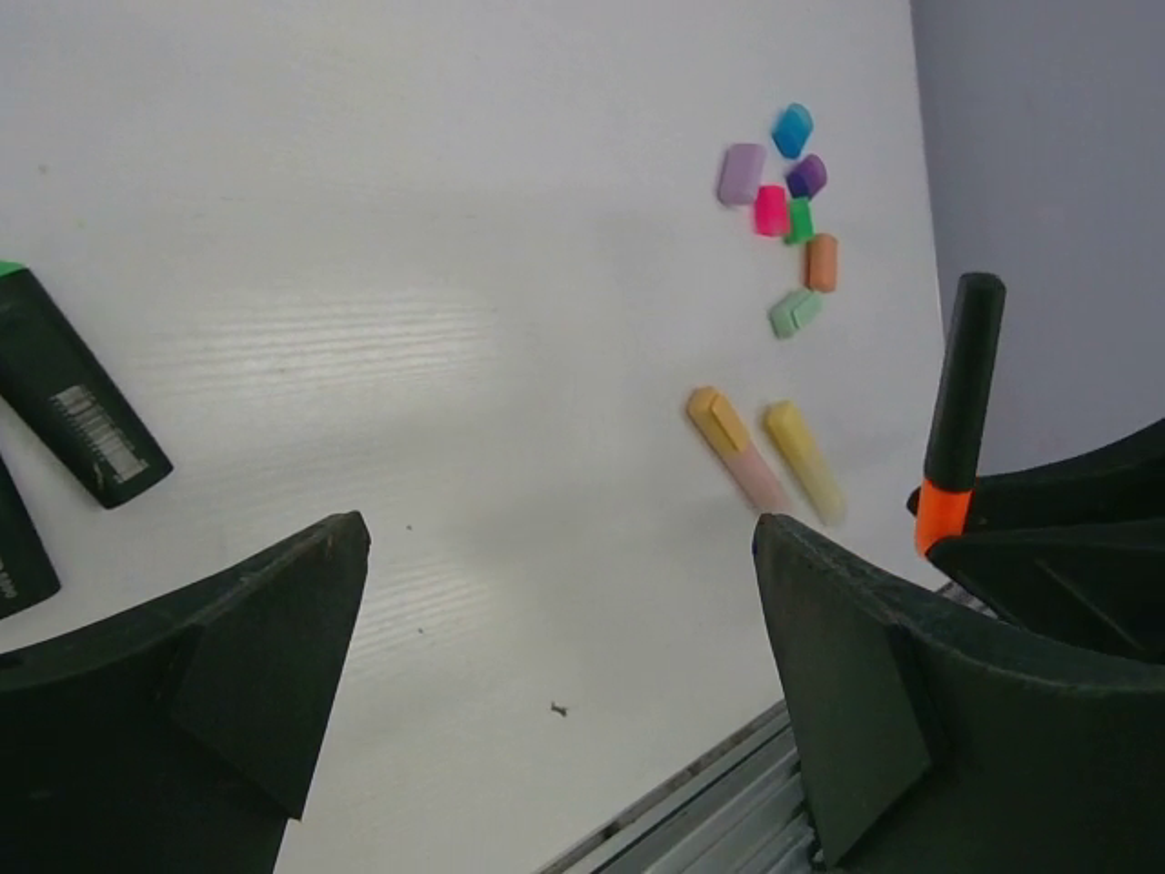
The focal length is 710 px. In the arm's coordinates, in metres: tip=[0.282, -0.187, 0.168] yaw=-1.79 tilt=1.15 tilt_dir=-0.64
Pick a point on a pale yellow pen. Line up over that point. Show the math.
Pale yellow pen: pixel (787, 426)
Going straight down, the gripper lands at: (287, 522)
Offset right in the picture ≈ 0.317 m
Offset up in the picture ≈ 0.059 m
Picture right, in the arm's axes = (cos(yaw), sin(yaw)) = (cos(-1.79), sin(-1.79)) = (-0.217, -0.976)
Picture up, in the arm's axes = (-sin(yaw), cos(yaw)) = (0.976, -0.217)
Move = offset right × picture right + offset up × picture up = 0.317 × (-0.217, -0.976) + 0.059 × (0.976, -0.217) = (-0.011, -0.322) m
New position = tip + move = (0.282, -0.187) + (-0.011, -0.322) = (0.271, -0.509) m
Length of the move = √((-0.011)² + (-0.322)²) = 0.322 m
Already lined up (within 0.02 m)? 0.322 ≥ 0.02, so no
